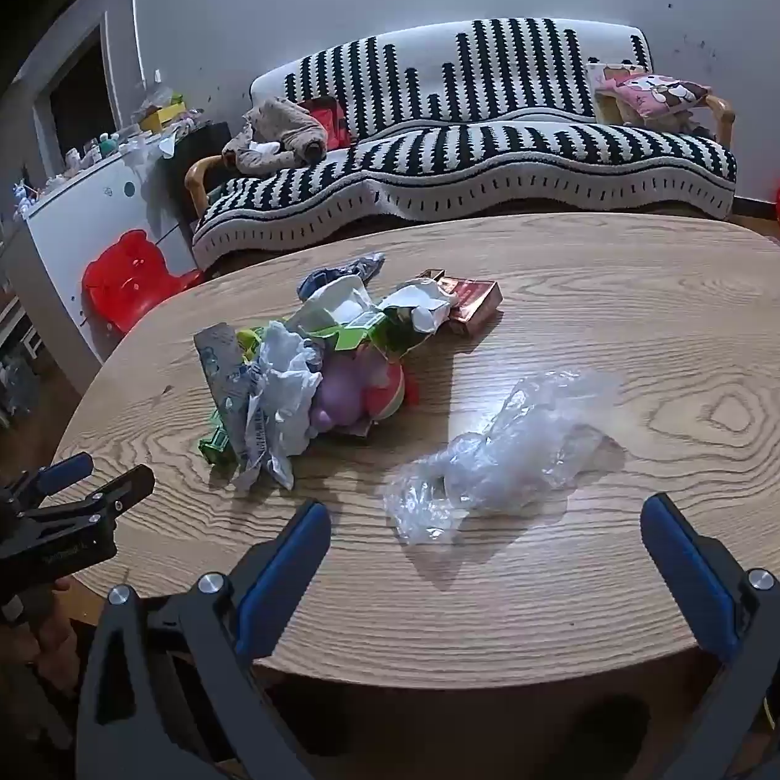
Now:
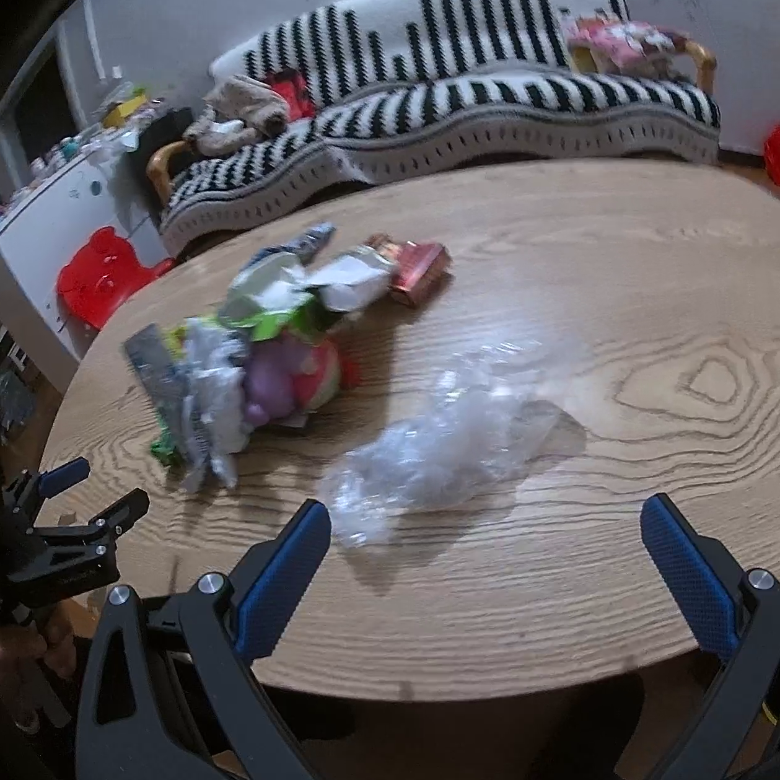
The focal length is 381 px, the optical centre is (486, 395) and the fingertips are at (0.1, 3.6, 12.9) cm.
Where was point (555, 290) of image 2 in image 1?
[593, 331]
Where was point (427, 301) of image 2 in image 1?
[480, 333]
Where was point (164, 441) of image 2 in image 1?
[216, 438]
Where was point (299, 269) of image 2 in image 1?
[364, 291]
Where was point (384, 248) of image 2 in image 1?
[440, 282]
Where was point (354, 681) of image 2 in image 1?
[409, 671]
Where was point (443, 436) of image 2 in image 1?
[514, 445]
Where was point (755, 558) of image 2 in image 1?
[764, 562]
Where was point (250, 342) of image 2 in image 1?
[326, 352]
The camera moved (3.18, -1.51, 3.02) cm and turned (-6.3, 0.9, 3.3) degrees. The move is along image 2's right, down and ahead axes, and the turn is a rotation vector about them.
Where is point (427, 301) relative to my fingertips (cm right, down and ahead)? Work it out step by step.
Match in image 1: (480, 333)
Lens distortion: small
Corrected for the turn = (480, 333) rotated by (6.3, -0.9, -3.3) degrees = (469, 290)
Parallax in x = 469 - 427 = 42 px
Pixels from centre = 469 - 486 = -17 px
Depth = (focal length * move right - pixels from centre * move ahead) / parallax = (381 * 3.18 - (-17) * 3.02) / 42 = (1211.58 - (-51.34)) / 42 = 1262.92 / 42 = 30.1 cm
Right of the camera ~ -4.8 cm
Down from the camera ~ -7.6 cm
From the fingertips = (right, down, depth) - fingertips = (-4.8, -7.6, 30.1) - (0.1, 3.6, 12.9) = (-4.9, -11.2, 17.2) cm
Between the fingers? no
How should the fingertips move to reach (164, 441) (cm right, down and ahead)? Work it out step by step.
Match in image 1: (216, 438)
Lens distortion: too large to triangulate
Depth by eye ~ 21.2 cm
Right of the camera ~ -24.7 cm
Down from the camera ~ 3.5 cm
From the fingertips = (right, down, depth) - fingertips = (-24.7, 3.5, 21.2) - (0.1, 3.6, 12.9) = (-24.8, -0.1, 8.3) cm
Between the fingers? no
